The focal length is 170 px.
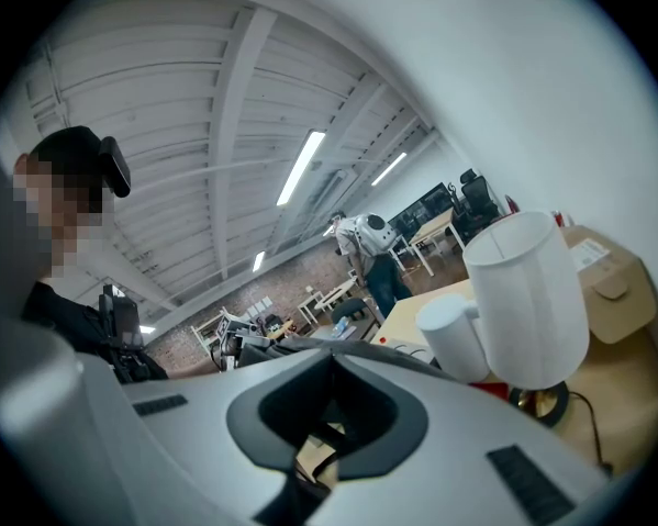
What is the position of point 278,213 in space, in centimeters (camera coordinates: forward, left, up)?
(344.1, 110.0, 107.6)

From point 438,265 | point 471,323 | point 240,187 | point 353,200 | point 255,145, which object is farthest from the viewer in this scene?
point 353,200

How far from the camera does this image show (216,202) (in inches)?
70.99

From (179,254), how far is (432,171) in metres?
5.66

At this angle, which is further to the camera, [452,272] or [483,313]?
[452,272]

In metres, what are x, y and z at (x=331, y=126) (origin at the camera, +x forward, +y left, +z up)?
(2.053, -0.022, 2.027)

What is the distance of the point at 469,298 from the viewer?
0.57 meters

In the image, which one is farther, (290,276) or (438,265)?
(290,276)

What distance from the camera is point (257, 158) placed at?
188.2 centimetres

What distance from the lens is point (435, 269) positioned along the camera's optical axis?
8.751ft

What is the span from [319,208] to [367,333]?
3514mm

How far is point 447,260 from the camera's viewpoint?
258.3cm

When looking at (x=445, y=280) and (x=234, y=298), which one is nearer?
(x=445, y=280)

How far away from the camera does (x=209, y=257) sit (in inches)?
117.80

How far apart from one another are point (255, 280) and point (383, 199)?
4031mm

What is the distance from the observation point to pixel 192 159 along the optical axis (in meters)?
1.29

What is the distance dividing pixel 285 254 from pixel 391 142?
3.77m

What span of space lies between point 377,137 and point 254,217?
3118 mm

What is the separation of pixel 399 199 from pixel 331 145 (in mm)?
2622

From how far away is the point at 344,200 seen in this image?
4302 mm

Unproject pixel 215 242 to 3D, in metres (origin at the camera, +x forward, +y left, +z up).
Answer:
(2.585, 1.993, 0.371)

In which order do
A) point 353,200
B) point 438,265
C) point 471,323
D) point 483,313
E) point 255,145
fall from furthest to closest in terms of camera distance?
point 353,200 > point 438,265 > point 255,145 > point 471,323 > point 483,313

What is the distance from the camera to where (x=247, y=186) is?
7.220 ft
